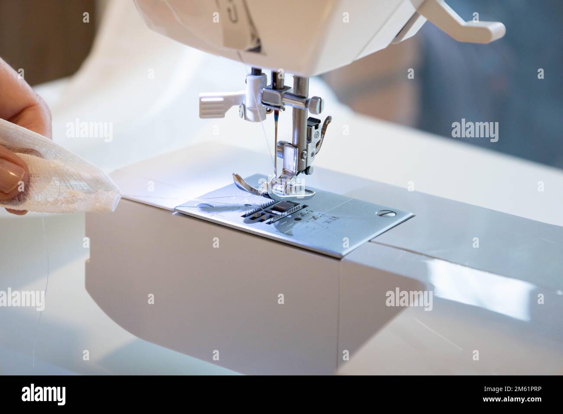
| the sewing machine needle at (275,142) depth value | 44.1 cm. |
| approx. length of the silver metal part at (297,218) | 9.6 cm. |
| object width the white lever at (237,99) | 1.0 cm. |
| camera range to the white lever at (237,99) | 43.7 cm. |
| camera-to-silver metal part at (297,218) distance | 43.8 cm. |
